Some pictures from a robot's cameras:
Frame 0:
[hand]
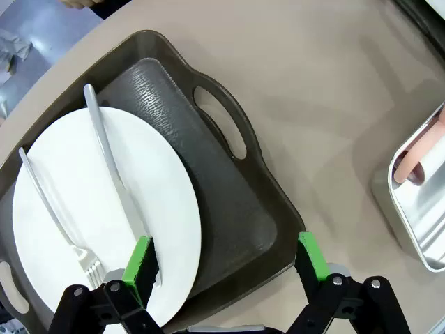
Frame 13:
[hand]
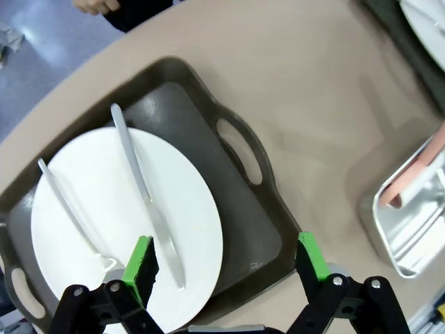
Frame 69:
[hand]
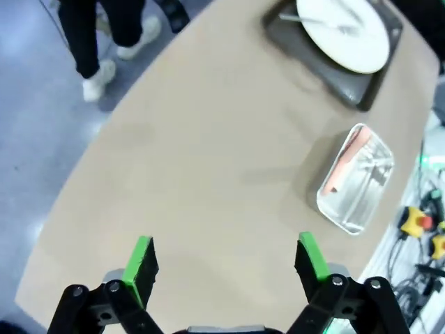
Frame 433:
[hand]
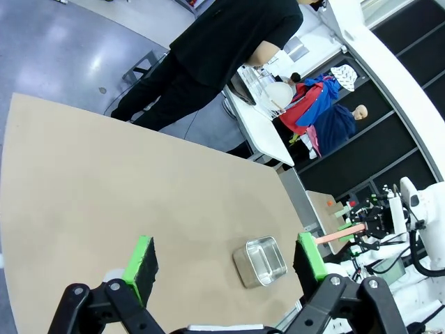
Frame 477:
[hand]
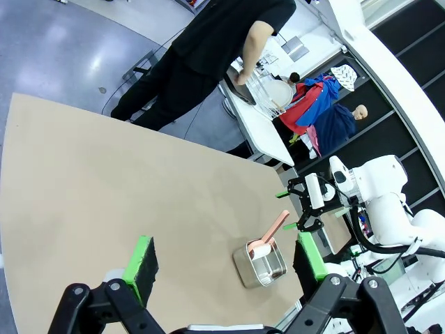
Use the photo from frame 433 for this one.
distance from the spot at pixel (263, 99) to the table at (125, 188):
1.71 metres
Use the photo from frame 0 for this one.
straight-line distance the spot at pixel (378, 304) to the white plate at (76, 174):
0.28 metres
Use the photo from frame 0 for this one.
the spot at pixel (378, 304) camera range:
0.07 metres
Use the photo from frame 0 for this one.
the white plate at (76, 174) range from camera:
0.25 metres
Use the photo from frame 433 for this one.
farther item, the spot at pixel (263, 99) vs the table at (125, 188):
The spot at pixel (263, 99)
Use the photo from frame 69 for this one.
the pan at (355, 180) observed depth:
0.46 metres
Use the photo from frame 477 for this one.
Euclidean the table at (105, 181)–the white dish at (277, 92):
1.98 metres
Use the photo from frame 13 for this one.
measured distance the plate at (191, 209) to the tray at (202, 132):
0.09 metres
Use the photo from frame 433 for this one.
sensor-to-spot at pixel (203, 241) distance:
0.58 metres
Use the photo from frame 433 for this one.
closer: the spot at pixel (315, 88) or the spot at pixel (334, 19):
The spot at pixel (315, 88)
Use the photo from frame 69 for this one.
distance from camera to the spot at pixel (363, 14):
0.48 metres
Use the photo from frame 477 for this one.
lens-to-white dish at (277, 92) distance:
2.16 metres
